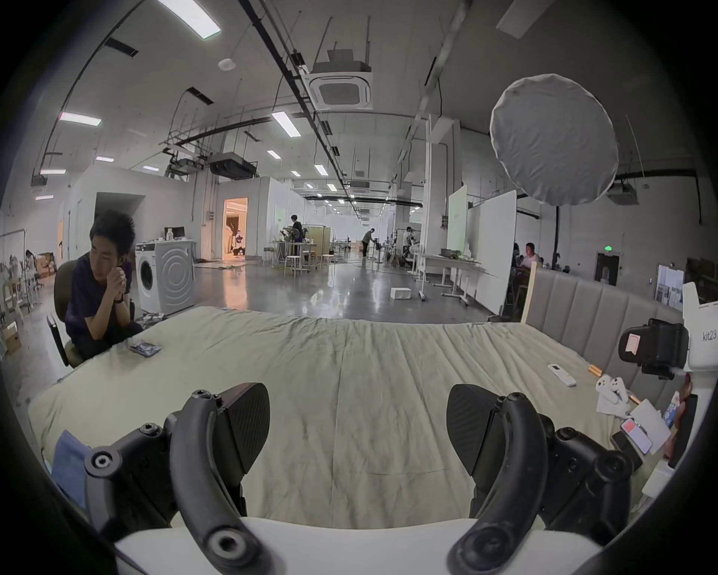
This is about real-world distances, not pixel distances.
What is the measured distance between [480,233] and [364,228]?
4.548 meters

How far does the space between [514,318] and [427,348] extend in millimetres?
2793

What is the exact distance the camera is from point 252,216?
253.56 inches

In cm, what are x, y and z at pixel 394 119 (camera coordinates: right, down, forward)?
(110.1, -525.6, 522.7)

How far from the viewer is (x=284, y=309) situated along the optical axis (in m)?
2.711

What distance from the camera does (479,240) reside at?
3.342m

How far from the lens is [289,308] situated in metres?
2.754

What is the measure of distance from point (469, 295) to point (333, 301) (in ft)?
8.920

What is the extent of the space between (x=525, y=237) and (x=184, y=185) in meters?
13.561

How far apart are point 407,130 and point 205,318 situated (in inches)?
291.73

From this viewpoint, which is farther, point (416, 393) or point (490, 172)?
point (490, 172)

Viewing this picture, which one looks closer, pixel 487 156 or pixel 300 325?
pixel 300 325

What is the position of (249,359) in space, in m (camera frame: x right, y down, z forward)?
(-0.353, 0.228, 0.602)

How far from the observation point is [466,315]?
2.809 metres

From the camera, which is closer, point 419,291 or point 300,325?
point 300,325

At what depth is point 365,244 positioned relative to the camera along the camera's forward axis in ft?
23.267

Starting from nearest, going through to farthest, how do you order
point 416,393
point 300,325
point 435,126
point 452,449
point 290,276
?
point 452,449 → point 416,393 → point 300,325 → point 435,126 → point 290,276

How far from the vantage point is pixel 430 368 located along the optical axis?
0.638 meters

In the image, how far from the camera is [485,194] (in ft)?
20.675

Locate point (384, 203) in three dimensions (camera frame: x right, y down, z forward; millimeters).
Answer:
(924, -3046, 7259)

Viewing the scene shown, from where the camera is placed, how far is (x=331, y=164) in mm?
7012

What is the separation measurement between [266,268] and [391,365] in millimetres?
5695

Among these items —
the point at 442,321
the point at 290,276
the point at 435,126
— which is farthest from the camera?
the point at 290,276
